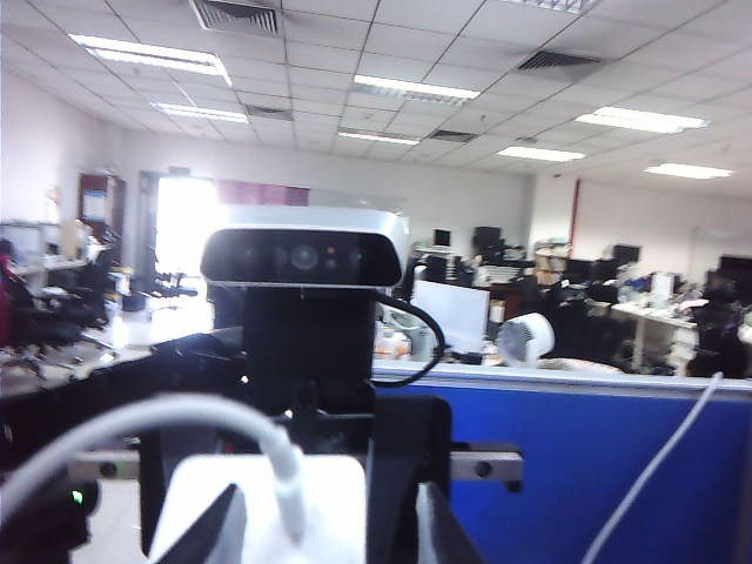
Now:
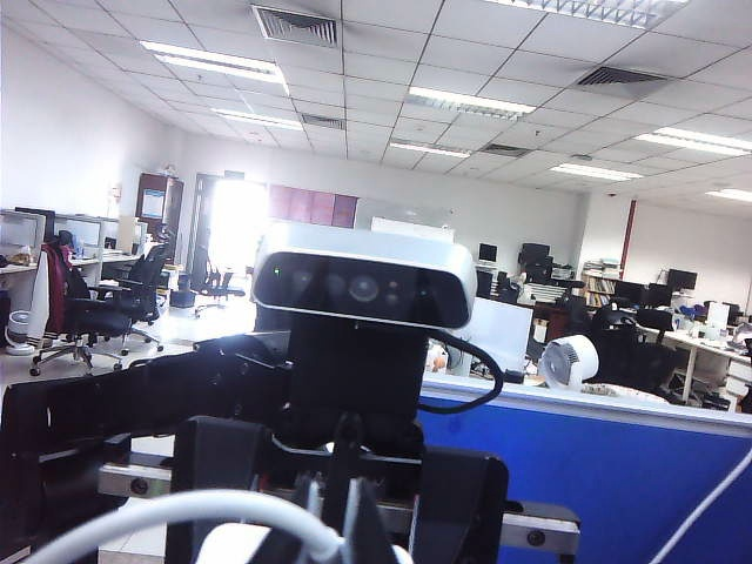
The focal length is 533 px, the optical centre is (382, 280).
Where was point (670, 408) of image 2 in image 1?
[617, 377]
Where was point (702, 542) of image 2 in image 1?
[653, 500]
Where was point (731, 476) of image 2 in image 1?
[675, 436]
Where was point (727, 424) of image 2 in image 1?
[670, 388]
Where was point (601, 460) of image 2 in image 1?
[556, 430]
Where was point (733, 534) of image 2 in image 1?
[681, 490]
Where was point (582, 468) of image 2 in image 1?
[539, 439]
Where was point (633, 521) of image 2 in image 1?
[589, 485]
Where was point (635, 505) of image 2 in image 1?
[589, 470]
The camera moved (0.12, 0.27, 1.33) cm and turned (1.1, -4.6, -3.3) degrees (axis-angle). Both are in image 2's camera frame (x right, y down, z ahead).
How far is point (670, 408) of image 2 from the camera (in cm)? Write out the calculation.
Match in image 1: (617, 377)
Lens distortion: small
Without the rotation = (617, 377) rotated by (-1.1, 4.6, 3.3) degrees = (665, 407)
Disparity in x = 665 - 670 = -5 px, too small to triangulate
Estimated depth: about 65.3 cm
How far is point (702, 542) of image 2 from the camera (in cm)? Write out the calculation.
Match in image 1: (653, 500)
Lens distortion: small
Without the rotation = (653, 500) rotated by (-1.1, 4.6, 3.3) degrees = (697, 540)
Disparity in x = 697 - 702 = -5 px, too small to triangulate
Estimated depth: about 64.9 cm
